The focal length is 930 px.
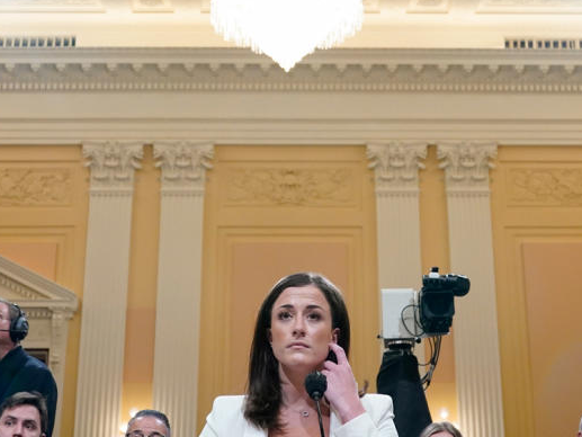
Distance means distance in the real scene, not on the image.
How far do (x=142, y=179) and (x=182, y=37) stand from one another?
78.0 inches

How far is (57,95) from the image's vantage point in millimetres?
12052

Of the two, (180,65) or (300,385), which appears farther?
(180,65)

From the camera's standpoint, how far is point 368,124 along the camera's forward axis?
11966mm

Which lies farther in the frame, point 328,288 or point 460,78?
point 460,78

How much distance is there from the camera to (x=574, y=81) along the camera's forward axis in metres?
12.0

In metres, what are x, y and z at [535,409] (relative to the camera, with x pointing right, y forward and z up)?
(2.88, 11.04, -2.24)

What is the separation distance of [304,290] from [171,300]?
365 inches

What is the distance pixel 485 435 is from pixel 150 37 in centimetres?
653

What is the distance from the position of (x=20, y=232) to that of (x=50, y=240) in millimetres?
393

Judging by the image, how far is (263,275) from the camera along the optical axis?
11.6 metres

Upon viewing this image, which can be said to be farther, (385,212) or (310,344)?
(385,212)

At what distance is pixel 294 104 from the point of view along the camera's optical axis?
39.4 feet

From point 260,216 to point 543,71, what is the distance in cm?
408

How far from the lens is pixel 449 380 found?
1105 centimetres

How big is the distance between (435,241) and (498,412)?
7.18ft

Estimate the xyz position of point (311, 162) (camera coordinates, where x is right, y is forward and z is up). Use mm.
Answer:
(264, 11999, 726)

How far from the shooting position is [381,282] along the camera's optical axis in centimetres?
1141

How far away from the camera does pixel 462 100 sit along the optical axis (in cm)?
1200

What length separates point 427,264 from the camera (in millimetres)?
11473

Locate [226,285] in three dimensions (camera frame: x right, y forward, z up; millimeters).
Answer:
(-787, 11526, -817)
